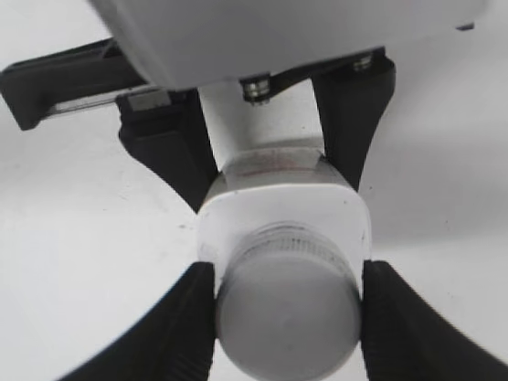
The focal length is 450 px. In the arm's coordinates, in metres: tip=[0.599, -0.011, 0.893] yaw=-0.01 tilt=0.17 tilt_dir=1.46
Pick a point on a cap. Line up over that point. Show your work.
Cap: at (288, 320)
Where the gripper would land: (290, 296)
Error right in the picture ≈ -0.001 m
Error up in the picture ≈ -0.002 m
Picture right, in the arm's axes = (cos(yaw), sin(yaw)) = (cos(-0.01), sin(-0.01)) = (1.000, -0.010)
Picture up, in the arm's axes = (-sin(yaw), cos(yaw)) = (0.010, 1.000)
Move = error right × picture right + error up × picture up = -0.001 × (1.000, -0.010) + (-0.002) × (0.010, 1.000) = (-0.001, -0.002) m
Goal = tip + move = (0.599, -0.011) + (-0.001, -0.002) = (0.598, -0.013) m
Distance to move = √((-0.001)² + (-0.002)²) = 0.002 m
Lined up before the move (within 0.02 m)? 0.002 < 0.02, so yes
